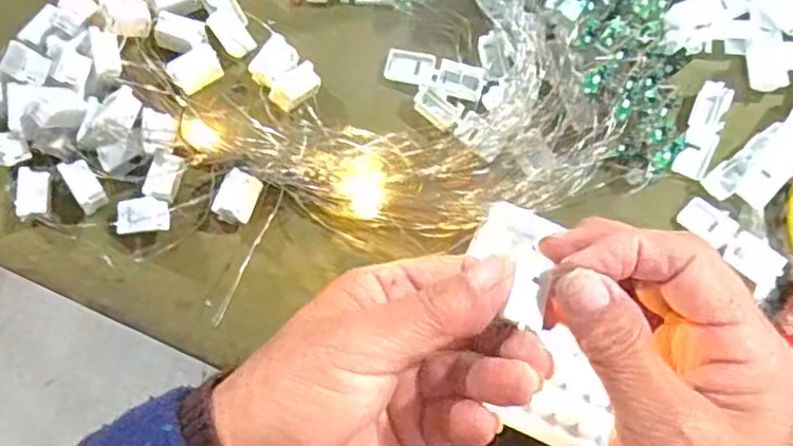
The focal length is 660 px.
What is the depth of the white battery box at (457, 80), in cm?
36.5
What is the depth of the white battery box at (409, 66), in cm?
36.8
